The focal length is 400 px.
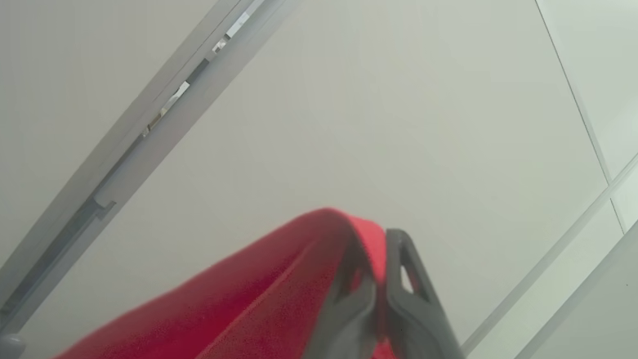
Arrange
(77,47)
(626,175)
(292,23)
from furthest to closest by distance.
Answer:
(626,175) > (292,23) > (77,47)

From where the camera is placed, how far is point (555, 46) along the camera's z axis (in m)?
0.788

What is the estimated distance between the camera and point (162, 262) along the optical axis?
674 millimetres

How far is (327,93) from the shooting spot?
0.661 metres

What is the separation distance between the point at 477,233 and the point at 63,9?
2.819 ft

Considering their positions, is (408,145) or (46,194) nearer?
(46,194)

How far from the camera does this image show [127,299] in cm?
67.4

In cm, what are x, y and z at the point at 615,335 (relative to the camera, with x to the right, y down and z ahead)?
(75.0, 39.5, 88.3)

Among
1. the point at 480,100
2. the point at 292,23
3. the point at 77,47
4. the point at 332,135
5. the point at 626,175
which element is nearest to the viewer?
the point at 77,47

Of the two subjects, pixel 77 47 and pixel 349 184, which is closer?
pixel 77 47

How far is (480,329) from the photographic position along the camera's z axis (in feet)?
3.668

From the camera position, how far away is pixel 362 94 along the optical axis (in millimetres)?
682

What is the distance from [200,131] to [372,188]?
0.316 meters

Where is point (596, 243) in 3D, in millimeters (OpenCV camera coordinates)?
(844, 190, 1098)

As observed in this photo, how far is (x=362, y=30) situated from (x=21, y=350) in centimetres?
70.4

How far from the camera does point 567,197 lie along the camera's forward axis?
40.50 inches

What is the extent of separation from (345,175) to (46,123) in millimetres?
425

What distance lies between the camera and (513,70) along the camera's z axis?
30.80 inches

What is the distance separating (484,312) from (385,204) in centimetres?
56.4

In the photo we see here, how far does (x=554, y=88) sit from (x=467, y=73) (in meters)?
0.265

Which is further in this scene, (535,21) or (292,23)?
(535,21)

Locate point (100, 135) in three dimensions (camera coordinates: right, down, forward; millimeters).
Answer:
(-277, -55, 567)

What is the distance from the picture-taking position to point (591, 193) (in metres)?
1.069
